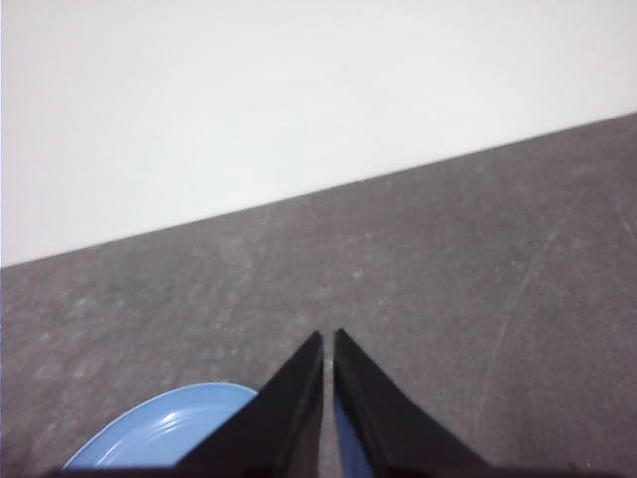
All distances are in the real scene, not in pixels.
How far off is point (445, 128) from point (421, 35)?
14.7cm

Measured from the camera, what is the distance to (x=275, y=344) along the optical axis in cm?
45.7

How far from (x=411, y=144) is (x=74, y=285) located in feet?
1.917

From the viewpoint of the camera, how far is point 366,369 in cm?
9.7

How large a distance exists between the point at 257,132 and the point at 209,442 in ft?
2.275

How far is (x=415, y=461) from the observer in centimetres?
6.6

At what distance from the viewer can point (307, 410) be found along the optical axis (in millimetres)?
88

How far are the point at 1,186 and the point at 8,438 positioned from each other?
0.519 m

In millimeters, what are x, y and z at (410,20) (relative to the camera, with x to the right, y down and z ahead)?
(120, -310, 643)

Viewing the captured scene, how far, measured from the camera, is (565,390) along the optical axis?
0.323 meters

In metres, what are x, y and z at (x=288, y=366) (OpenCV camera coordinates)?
(-0.008, 0.029, 0.099)

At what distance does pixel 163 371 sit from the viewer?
0.466 m

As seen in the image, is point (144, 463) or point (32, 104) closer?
point (144, 463)

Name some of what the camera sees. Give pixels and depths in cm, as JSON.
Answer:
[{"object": "blue plate", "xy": [164, 429], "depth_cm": 38.7}]

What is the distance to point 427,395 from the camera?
35.2 centimetres

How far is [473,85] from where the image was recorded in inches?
27.01

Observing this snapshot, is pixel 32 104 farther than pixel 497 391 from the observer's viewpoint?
Yes

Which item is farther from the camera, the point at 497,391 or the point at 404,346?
the point at 404,346
